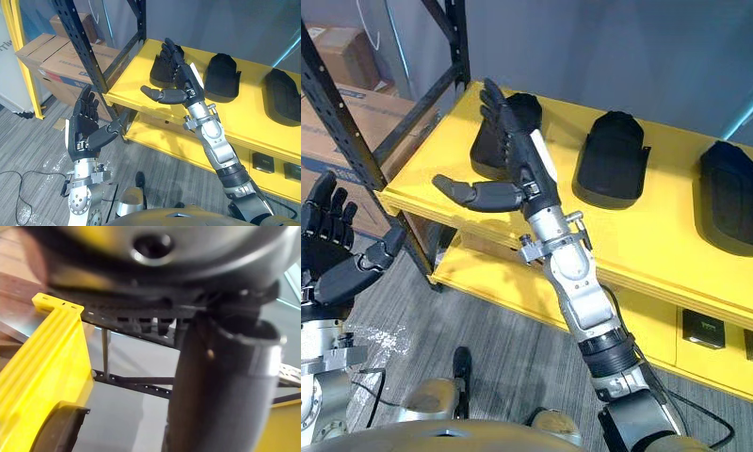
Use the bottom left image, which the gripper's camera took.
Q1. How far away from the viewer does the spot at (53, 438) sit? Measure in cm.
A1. 28.1

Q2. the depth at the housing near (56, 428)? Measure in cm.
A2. 29.1

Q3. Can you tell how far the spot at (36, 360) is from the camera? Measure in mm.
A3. 236

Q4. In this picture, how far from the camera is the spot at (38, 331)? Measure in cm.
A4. 26.2

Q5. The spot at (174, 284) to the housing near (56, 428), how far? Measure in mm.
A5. 373

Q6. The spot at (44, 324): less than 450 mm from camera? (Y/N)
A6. Y.

